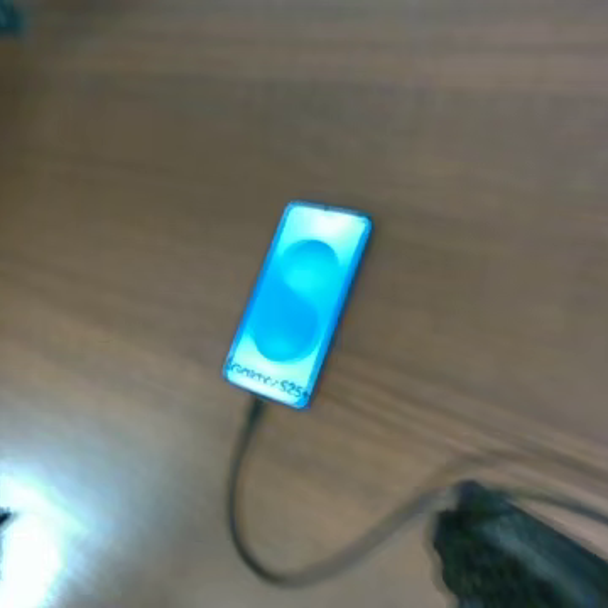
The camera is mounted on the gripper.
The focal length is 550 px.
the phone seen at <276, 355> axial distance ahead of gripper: 11.7 inches
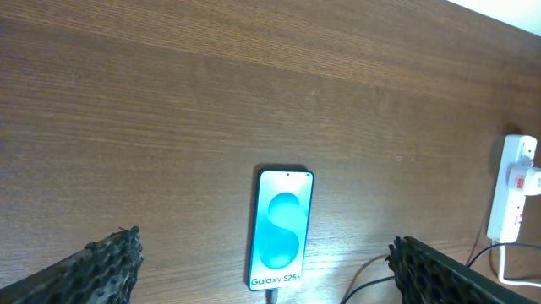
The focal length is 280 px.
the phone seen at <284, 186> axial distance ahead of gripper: 8.6 inches
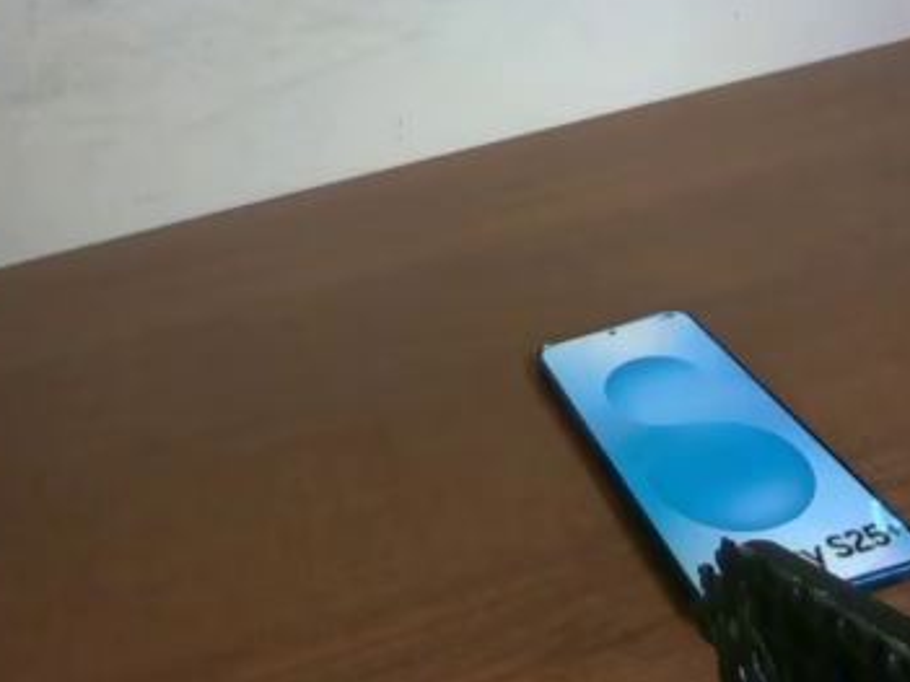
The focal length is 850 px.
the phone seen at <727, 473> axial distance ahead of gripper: 7.0 inches
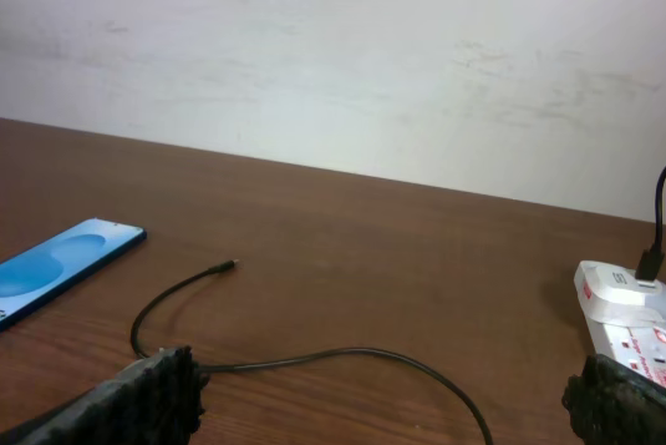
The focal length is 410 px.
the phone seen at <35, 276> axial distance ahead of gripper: 8.9 inches
